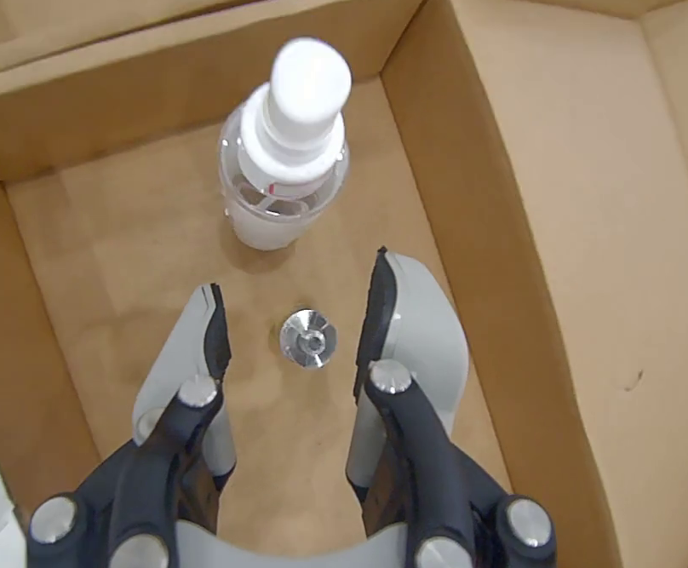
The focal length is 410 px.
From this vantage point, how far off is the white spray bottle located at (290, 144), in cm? 9.0 centimetres
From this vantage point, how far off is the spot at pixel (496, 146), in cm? 17.1 centimetres
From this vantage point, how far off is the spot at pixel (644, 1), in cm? 25.1 centimetres
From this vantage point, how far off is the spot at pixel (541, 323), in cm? 18.2 centimetres
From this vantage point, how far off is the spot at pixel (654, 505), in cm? 19.9 centimetres
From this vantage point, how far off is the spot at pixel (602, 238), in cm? 19.9 centimetres
